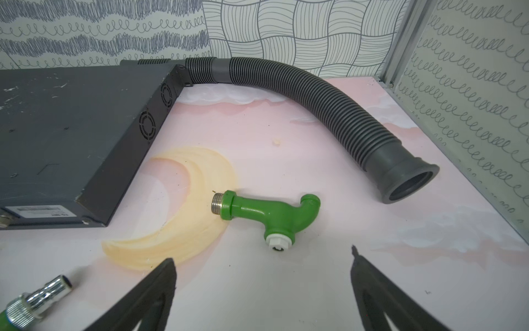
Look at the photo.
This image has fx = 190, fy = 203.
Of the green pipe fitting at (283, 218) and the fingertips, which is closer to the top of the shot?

the green pipe fitting at (283, 218)

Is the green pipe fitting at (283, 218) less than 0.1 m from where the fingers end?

yes

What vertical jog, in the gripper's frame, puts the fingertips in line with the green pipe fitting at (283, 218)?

0.029 m down

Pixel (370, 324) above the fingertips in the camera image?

no

